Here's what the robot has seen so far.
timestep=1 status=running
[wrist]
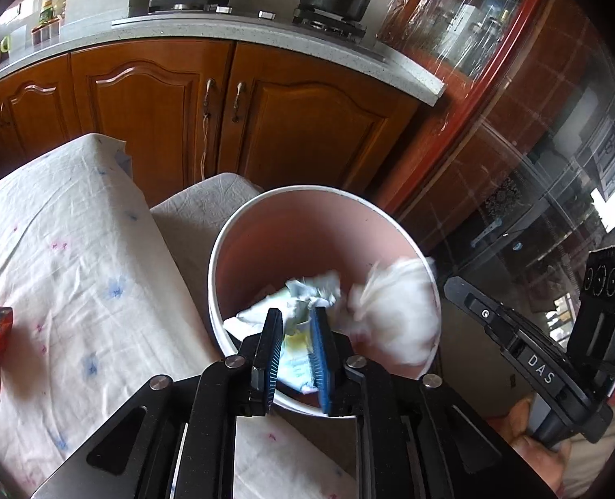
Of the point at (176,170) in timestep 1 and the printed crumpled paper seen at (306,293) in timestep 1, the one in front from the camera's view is the printed crumpled paper seen at (306,293) in timestep 1.
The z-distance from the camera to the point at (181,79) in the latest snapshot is 41.1 cm.
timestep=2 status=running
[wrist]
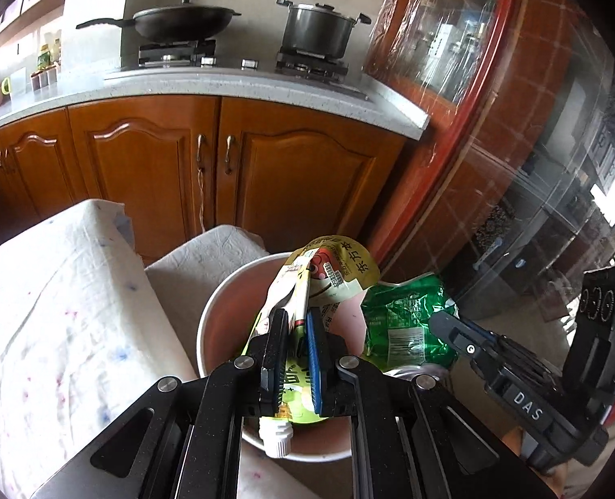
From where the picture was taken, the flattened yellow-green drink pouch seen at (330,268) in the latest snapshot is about 13.1 cm away.
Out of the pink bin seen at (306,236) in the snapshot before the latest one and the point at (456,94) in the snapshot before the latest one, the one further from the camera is the point at (456,94) in the snapshot before the latest one.
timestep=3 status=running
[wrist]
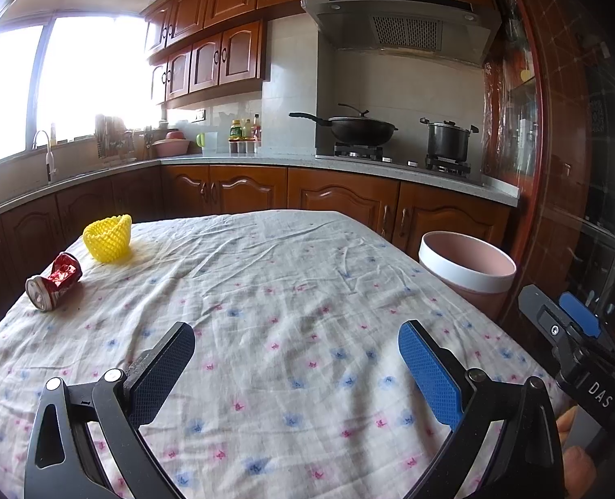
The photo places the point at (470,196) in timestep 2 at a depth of 42.5 cm.
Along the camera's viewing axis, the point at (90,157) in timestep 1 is 18.7 cm out.
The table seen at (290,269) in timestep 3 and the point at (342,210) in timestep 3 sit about 66.2 cm from each other.
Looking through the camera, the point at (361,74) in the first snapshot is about 43.9 cm away.
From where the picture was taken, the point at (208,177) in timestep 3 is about 117.2 cm away.
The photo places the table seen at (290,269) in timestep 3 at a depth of 34.6 cm.
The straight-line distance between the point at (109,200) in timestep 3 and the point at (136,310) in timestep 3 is 124.3 cm.
